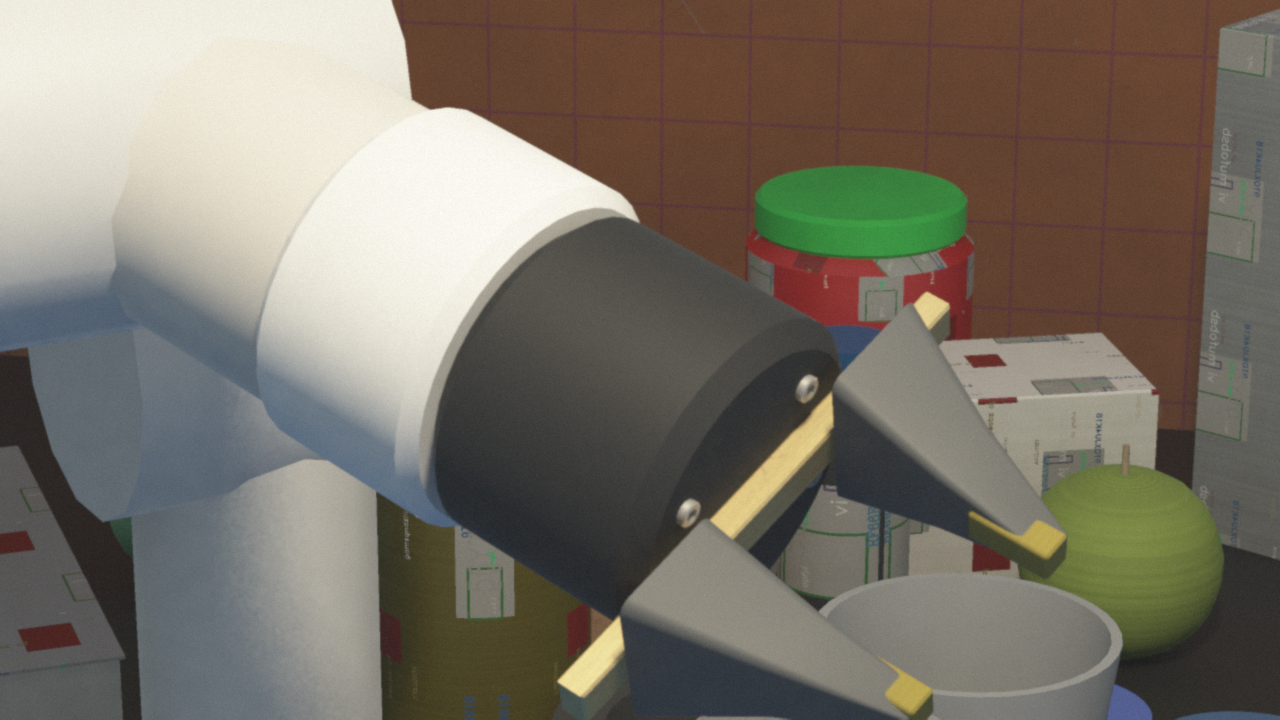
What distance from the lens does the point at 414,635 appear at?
0.988m

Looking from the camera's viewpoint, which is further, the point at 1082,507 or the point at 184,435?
the point at 1082,507

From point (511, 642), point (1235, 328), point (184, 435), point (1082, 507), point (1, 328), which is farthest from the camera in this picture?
point (1235, 328)

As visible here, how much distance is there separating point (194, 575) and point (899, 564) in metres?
0.326

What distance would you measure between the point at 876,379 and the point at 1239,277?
23.79 inches

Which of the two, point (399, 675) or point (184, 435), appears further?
point (399, 675)

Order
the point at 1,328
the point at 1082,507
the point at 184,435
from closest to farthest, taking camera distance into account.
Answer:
1. the point at 1,328
2. the point at 184,435
3. the point at 1082,507

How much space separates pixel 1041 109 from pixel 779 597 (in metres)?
0.853

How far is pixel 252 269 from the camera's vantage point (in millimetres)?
591

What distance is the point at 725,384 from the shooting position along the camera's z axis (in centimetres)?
55.2

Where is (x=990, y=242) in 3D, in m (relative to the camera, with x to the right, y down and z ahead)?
(0.152, -0.051, 1.396)

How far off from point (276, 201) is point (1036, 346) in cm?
61.8

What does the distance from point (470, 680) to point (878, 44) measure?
0.481 m

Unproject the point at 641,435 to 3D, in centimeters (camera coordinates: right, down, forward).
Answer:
(0.0, 1.3, 54.9)

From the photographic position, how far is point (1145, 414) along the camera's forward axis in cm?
112.7

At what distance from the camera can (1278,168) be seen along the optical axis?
112.6 cm

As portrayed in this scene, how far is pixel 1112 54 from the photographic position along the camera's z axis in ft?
4.464

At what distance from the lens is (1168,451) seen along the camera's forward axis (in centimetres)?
127.5

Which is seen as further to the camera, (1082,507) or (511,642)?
(1082,507)

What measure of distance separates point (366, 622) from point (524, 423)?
0.963 feet

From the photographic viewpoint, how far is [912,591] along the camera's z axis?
0.918 m

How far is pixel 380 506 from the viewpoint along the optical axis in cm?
98.5

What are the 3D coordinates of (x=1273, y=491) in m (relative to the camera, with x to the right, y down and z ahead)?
(0.228, 0.047, 1.160)
